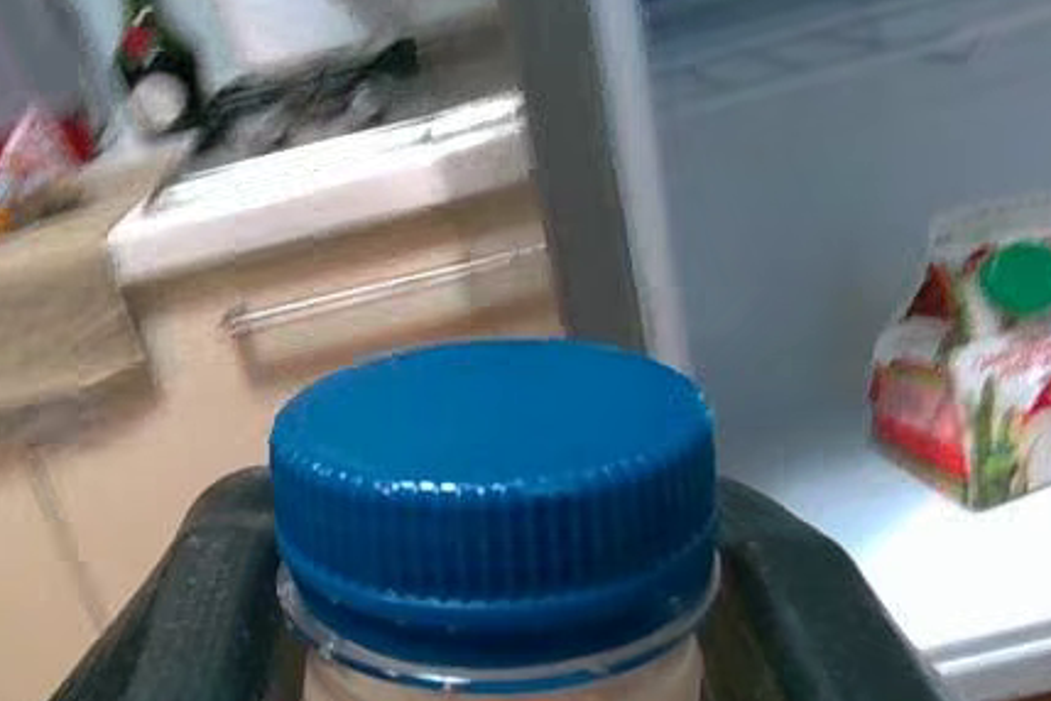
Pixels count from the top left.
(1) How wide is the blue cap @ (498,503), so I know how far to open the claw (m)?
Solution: Around 0.030 m across.
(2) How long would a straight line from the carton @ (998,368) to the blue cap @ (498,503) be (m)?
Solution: That's roughly 0.398 m.
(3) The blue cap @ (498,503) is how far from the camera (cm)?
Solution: It's roughly 5.9 cm from the lens.
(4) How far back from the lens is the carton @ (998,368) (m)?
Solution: The camera is 0.383 m from the carton @ (998,368).
